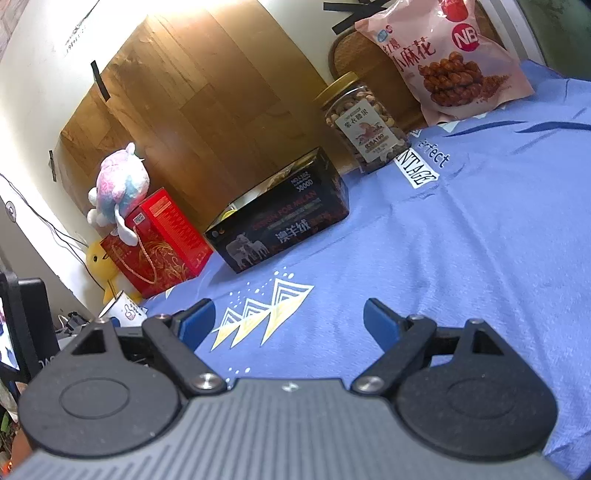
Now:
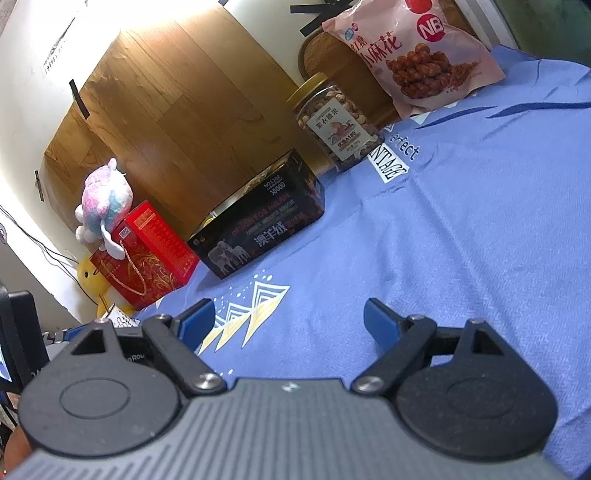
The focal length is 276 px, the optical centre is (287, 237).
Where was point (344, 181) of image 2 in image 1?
[370, 183]
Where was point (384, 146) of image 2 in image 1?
[412, 151]
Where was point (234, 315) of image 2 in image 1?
[252, 311]
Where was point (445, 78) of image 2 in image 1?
[476, 88]
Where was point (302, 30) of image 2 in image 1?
[334, 28]
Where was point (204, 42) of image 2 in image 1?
[234, 32]
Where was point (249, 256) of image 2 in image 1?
[268, 251]
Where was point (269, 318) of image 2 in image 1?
[291, 317]
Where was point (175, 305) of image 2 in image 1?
[186, 297]
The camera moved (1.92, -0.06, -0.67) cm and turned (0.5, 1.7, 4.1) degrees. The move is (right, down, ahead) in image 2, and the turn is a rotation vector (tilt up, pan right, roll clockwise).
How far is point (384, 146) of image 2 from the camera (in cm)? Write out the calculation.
Same point in image 1: (412, 151)
Lens distortion: too large to triangulate
Depth by eye ≈ 36.7 cm
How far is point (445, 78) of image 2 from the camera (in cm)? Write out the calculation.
Same point in image 1: (476, 88)
Lens distortion: too large to triangulate
Depth by eye ≈ 29.9 cm
